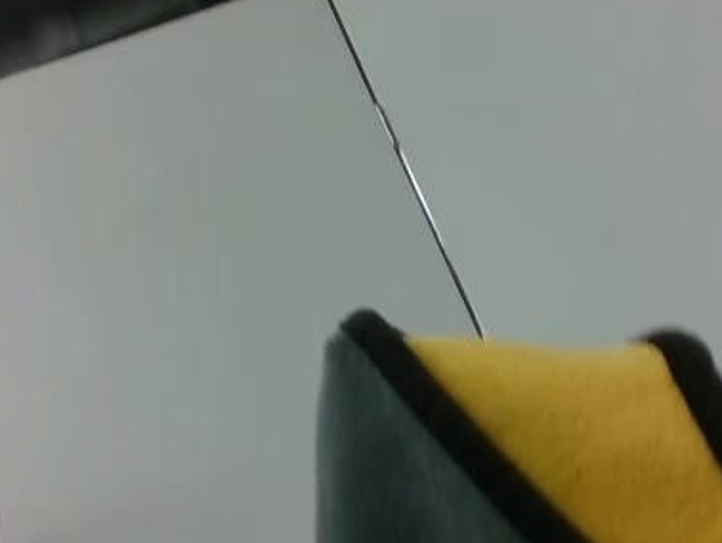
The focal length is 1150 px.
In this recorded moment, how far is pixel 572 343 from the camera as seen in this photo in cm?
82.3

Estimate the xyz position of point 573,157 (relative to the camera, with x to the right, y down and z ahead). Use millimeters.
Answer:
(164, -87, 896)

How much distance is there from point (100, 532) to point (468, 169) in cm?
38.7

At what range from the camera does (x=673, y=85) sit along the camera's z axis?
91.2 cm

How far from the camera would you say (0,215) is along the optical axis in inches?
37.48

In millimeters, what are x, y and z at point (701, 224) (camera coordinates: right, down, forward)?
(250, -34, 850)

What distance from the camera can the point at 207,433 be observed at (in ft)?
2.729

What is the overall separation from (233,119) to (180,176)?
0.066 meters

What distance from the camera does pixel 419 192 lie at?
0.905 m

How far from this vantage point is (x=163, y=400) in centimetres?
85.0

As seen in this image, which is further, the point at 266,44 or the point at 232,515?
the point at 266,44

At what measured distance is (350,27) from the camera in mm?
993

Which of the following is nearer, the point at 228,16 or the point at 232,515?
the point at 232,515

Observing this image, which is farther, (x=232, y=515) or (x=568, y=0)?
(x=568, y=0)

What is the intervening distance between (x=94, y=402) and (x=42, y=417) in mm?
39

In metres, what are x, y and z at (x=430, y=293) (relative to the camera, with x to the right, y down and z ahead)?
(0.052, 0.016, 0.859)

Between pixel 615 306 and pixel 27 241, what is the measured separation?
1.522 feet

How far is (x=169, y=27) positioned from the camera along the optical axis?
102.0 centimetres

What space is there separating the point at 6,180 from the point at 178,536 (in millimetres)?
349

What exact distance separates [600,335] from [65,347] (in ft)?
1.313

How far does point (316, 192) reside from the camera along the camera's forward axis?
918 millimetres
